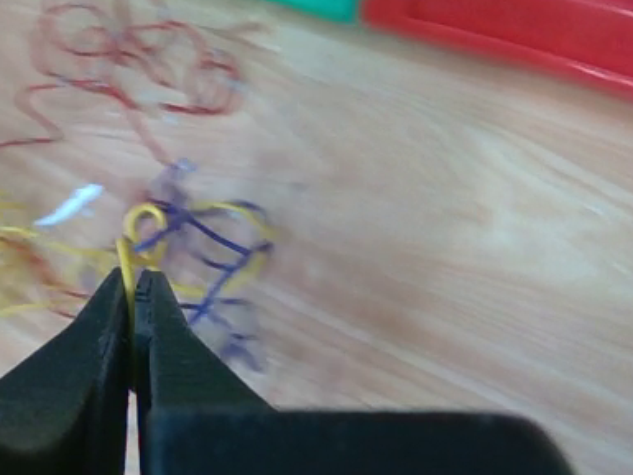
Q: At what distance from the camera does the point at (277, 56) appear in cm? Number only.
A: 26.9
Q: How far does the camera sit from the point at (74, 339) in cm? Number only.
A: 9.8
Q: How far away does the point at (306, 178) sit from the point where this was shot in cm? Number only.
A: 26.4
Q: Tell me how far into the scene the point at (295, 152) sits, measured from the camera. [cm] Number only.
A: 26.5
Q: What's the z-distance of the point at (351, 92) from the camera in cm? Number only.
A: 26.3
